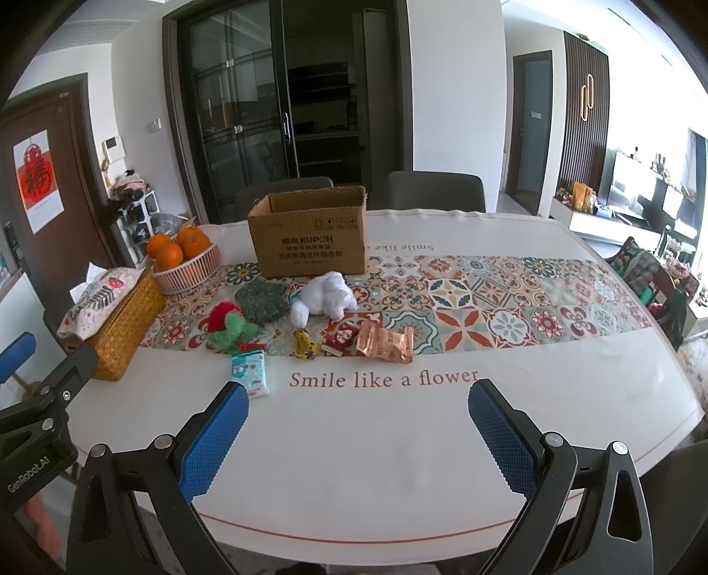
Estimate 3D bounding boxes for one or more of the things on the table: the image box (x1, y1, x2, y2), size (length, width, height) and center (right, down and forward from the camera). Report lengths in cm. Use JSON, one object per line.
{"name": "brown snack packet", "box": [356, 321, 414, 364], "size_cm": [8.3, 5.9, 3.3], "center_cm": [4.9, 8.3, 40.5]}
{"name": "yellow toy", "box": [292, 329, 322, 360], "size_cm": [4.2, 4.2, 2.7], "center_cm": [-7.4, 9.2, 41.3]}

